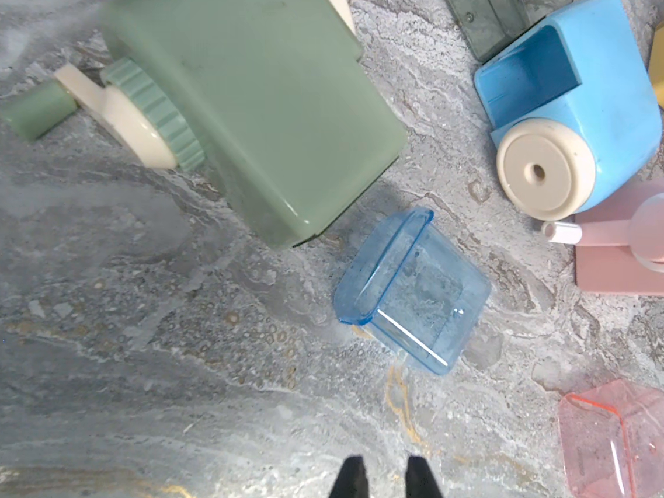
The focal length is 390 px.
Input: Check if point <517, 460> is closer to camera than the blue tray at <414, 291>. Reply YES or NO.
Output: NO
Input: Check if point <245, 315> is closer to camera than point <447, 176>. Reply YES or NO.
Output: YES
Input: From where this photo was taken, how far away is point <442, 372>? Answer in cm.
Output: 16.1 cm
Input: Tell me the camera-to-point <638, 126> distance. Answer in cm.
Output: 16.5 cm
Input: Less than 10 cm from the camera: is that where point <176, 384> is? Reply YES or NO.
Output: NO
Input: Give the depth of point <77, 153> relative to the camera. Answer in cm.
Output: 15.2 cm
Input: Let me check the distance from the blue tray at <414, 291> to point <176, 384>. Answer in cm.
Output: 9.6 cm
